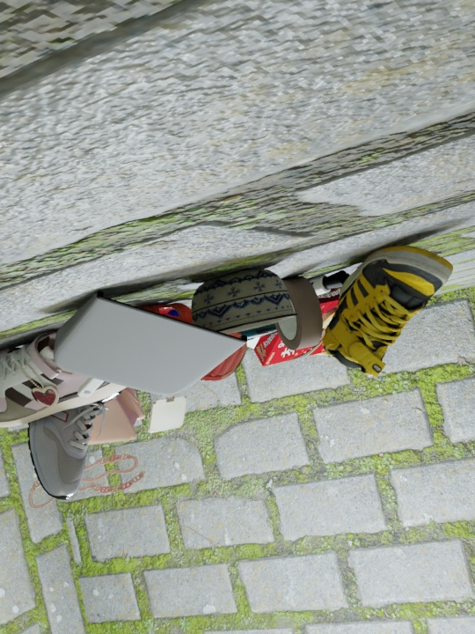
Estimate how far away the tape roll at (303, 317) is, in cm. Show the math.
Edge pixels: (299, 276), (299, 348)
Real span across the line of sight ≈ 9.4 cm
Span in the image = 348 − 276 = 72 px
Focal length ≈ 810 px
Depth = focal length × real span ÷ span in the image = 810 × 9.4 ÷ 72 = 105.8 cm
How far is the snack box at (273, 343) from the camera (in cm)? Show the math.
Edge pixels: (255, 354), (338, 297)
Real span across the line of sight ≈ 16.5 cm
Span in the image = √((338 − 255)² + (354 − 297)²) = 101 px
Depth = focal length × real span ÷ span in the image = 810 × 16.5 ÷ 101 = 132.3 cm
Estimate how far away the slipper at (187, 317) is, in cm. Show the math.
Edge pixels: (141, 307), (234, 371)
Real span across the line of sight ≈ 14.5 cm
Span in the image = √((234 − 141)² + (371 − 307)²) = 113 px
Depth = focal length × real span ÷ span in the image = 810 × 14.5 ÷ 113 = 103.9 cm
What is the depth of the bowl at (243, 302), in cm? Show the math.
Edge pixels: (192, 317), (289, 294)
Real span across the line of sight ≈ 10.8 cm
Span in the image = √((289 − 192)² + (317 − 294)²) = 100 px
Depth = focal length × real span ÷ span in the image = 810 × 10.8 ÷ 100 = 87.5 cm
